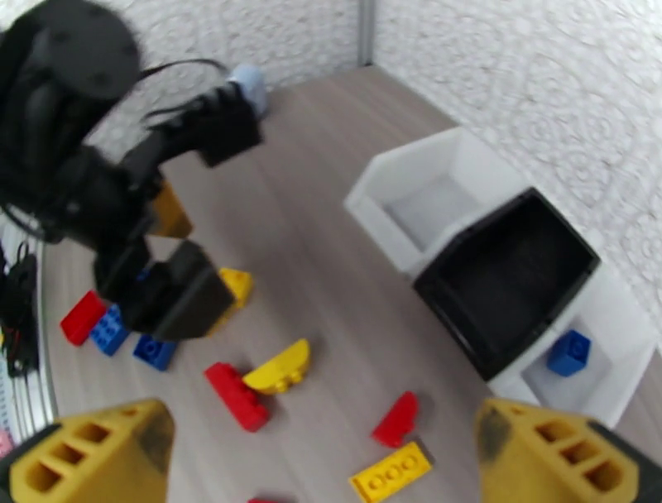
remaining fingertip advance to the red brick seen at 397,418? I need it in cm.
Around 10.6 cm to go.

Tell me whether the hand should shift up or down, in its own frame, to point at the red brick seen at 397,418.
In the gripper frame, the vertical direction toward the red brick seen at 397,418 is down.

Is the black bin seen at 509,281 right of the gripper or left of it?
Confirmed: right.

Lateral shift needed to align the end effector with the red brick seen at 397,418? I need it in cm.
Best guess: 5.4 cm right.

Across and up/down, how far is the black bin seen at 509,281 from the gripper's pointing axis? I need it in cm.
It's 20.5 cm right and 10.4 cm down in the gripper's frame.

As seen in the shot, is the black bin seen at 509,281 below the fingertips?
No.

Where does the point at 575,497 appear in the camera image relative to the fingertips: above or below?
In the camera image, the point at 575,497 is below the fingertips.

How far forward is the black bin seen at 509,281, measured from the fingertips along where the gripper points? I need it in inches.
About 9.5 in.

